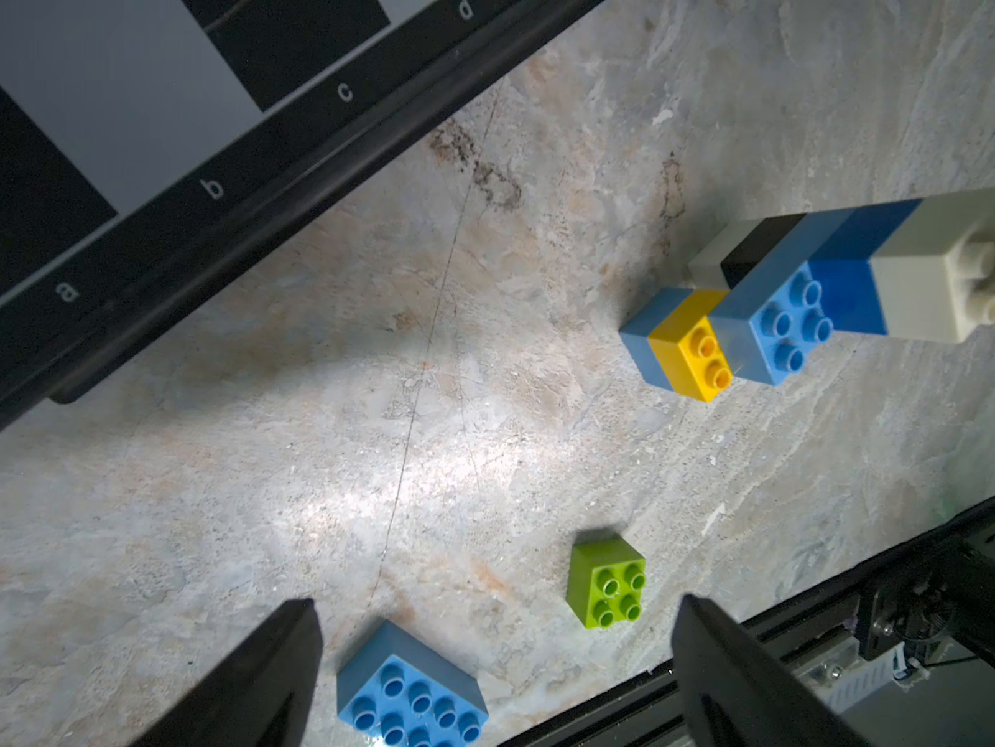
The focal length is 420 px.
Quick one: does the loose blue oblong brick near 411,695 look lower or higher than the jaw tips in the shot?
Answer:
lower
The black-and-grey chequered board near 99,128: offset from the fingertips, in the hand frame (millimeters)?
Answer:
left by 87; up by 93; forward by 43
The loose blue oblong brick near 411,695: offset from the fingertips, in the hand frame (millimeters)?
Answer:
left by 34; down by 99; forward by 37
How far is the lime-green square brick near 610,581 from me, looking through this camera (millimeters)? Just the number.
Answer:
201
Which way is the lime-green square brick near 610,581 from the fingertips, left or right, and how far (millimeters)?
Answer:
right by 56
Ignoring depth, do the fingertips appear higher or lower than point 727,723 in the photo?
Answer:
higher
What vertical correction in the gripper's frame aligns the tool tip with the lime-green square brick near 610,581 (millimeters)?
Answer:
down by 84
